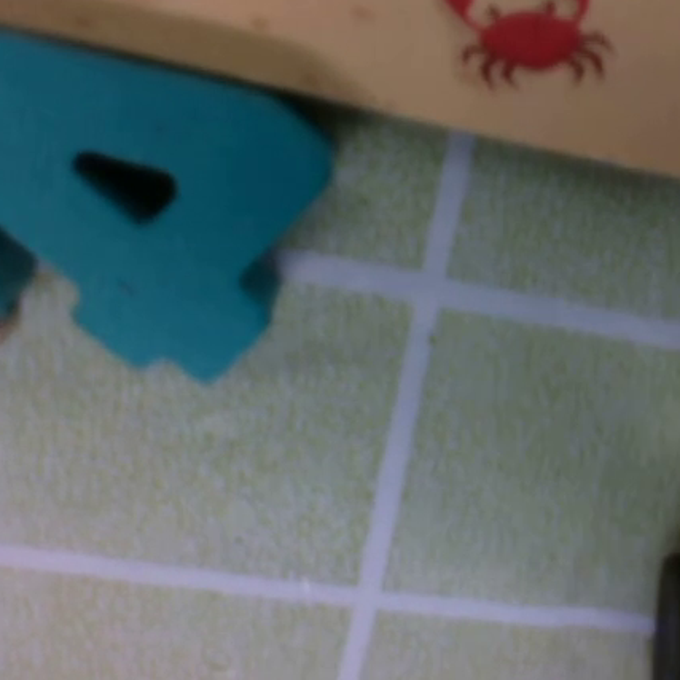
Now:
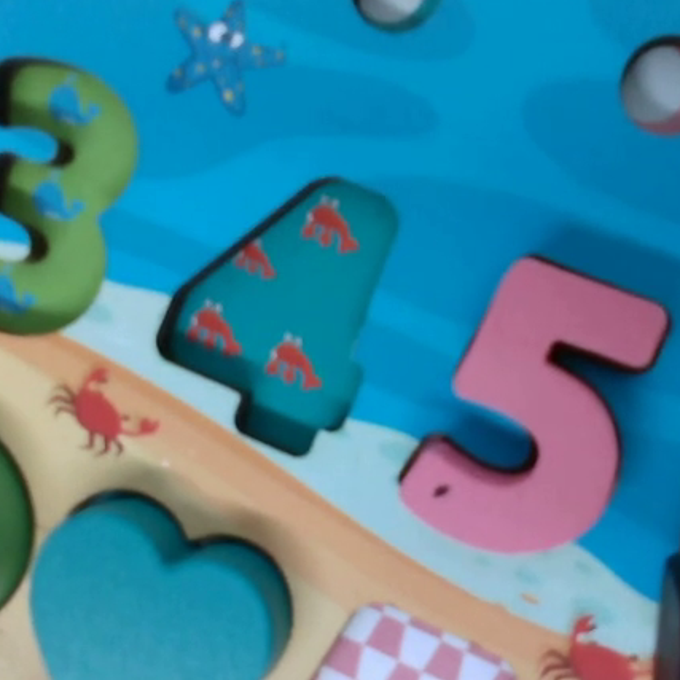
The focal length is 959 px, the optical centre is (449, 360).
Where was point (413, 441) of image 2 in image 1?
out of view
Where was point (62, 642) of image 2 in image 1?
out of view
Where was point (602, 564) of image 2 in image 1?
out of view
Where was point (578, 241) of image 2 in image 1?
out of view
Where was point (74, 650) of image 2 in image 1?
out of view
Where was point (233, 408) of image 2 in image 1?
out of view
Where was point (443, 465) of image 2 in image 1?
out of view
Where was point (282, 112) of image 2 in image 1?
out of view
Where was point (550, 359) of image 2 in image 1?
out of view
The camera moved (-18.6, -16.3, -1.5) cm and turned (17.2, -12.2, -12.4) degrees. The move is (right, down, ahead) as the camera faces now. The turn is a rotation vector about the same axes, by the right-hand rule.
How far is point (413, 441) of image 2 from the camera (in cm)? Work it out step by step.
Match in image 1: out of view, so can't triangulate
Estimated depth ~ 14.0 cm
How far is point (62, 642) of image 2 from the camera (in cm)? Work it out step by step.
Match in image 1: out of view, so can't triangulate
Estimated depth ~ 14.3 cm
